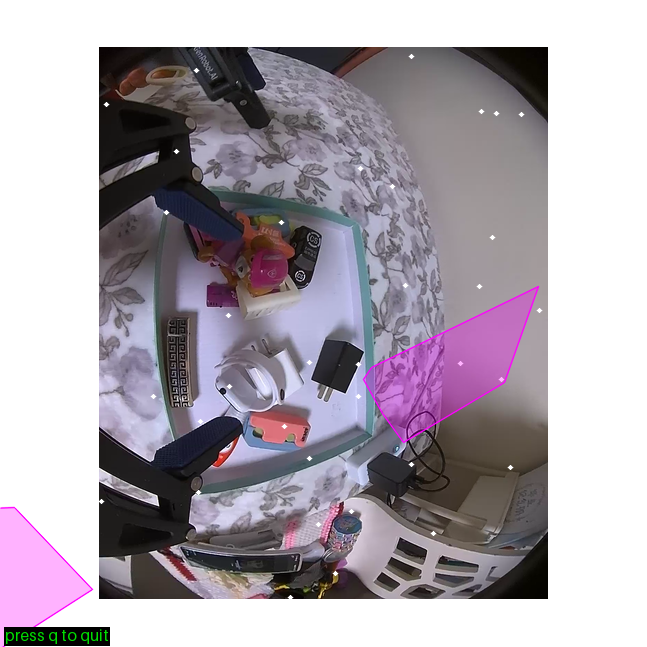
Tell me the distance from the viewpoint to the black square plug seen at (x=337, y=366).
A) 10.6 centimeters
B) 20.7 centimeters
B
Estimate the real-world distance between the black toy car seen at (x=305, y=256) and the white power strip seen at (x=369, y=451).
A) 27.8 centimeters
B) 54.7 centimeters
A
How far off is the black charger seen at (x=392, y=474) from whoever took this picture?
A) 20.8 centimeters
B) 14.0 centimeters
A
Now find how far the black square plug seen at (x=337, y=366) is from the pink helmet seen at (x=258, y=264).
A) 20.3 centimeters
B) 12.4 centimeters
B
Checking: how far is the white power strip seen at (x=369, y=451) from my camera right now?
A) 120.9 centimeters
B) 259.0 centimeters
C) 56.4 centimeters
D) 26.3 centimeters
D
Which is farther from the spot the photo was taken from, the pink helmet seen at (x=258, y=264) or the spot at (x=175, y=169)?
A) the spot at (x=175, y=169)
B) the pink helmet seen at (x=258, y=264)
B
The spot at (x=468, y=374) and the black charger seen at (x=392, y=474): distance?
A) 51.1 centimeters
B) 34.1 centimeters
B
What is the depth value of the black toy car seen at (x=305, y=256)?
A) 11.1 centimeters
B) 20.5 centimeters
B
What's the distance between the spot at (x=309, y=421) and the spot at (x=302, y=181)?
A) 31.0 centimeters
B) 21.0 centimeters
A
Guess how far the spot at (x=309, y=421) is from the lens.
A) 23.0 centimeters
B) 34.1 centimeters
A
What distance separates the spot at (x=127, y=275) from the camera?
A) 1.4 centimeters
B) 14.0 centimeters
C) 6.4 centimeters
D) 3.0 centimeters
B
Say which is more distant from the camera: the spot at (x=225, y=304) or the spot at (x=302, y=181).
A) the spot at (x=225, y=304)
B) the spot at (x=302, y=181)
B
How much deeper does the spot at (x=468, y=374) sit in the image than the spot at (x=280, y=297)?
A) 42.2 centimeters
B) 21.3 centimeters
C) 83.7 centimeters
B
